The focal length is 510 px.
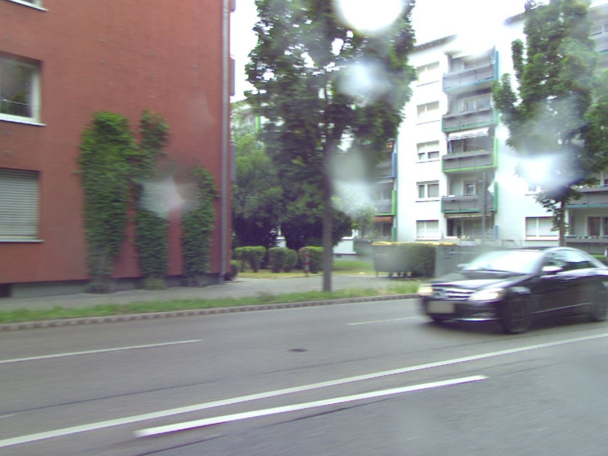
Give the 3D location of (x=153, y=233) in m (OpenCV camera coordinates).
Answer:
(-4.26, 0.15, 14.15)

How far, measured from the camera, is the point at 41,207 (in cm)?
1219

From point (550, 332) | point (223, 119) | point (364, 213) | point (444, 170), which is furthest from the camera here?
point (444, 170)

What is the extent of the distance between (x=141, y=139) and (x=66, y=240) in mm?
3452

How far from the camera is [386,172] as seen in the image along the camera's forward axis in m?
39.6

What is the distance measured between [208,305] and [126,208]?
15.0 ft

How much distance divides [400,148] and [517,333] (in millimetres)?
32396

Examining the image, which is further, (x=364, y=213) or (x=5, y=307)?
(x=364, y=213)

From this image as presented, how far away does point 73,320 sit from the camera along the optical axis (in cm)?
922

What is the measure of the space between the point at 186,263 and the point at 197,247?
57 cm

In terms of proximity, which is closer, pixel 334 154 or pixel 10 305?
pixel 10 305

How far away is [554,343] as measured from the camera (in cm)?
717

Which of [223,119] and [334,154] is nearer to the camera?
[334,154]

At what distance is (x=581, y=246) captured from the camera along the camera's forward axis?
3037cm

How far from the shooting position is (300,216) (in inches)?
1065

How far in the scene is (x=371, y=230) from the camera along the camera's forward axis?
4017 cm

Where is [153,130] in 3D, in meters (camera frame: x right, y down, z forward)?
(-4.36, -2.70, 14.46)

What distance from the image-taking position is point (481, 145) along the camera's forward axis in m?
34.5

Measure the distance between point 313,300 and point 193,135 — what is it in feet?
21.2

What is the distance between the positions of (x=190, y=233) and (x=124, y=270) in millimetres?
2266

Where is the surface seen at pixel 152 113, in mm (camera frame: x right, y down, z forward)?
(-4358, -3154, 14435)

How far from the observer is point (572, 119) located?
19737mm

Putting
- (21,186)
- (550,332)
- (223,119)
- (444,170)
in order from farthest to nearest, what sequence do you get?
(444,170), (223,119), (21,186), (550,332)
